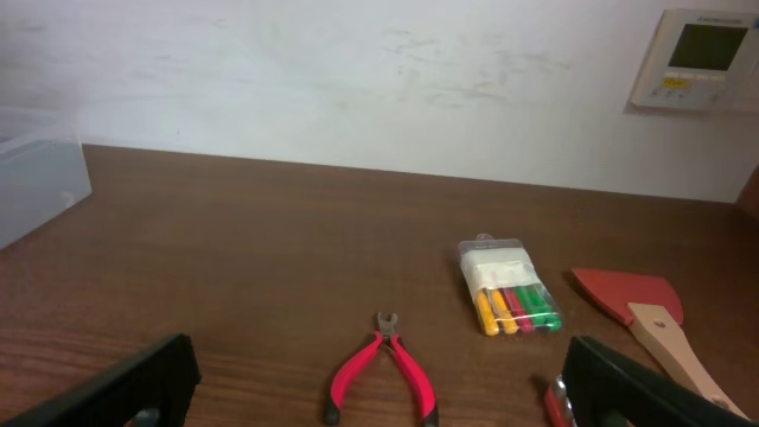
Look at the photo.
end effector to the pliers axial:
169 mm
